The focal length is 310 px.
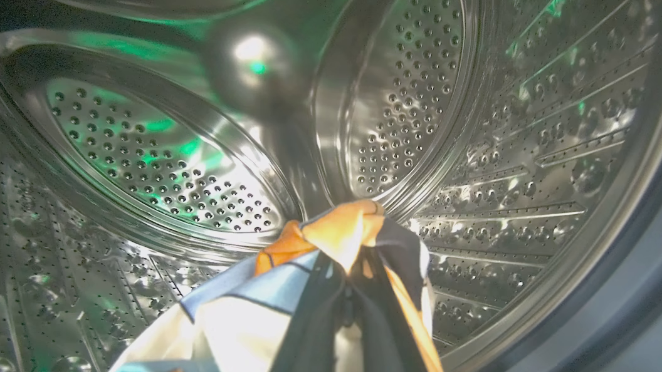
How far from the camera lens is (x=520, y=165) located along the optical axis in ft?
0.914

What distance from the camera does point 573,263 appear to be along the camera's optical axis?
5.31 inches

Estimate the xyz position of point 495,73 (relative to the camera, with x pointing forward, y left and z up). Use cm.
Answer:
(31.0, -17.4, 12.0)

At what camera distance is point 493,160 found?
0.317 metres

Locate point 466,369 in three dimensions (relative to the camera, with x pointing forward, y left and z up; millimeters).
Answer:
(160, -73, -99)

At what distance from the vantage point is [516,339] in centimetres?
14.5

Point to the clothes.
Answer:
(231, 322)

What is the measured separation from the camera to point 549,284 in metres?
0.145

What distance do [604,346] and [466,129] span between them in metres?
0.289

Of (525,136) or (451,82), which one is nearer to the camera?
(525,136)

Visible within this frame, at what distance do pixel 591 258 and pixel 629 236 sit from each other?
0.069ft

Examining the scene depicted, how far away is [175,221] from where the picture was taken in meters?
0.391

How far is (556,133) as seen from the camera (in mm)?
241

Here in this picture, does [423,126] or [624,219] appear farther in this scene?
[423,126]

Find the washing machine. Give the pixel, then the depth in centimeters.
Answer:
(407, 91), 33.5 centimeters

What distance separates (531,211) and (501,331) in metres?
0.142

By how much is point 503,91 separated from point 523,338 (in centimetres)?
25.5

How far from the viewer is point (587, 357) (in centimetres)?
10.8
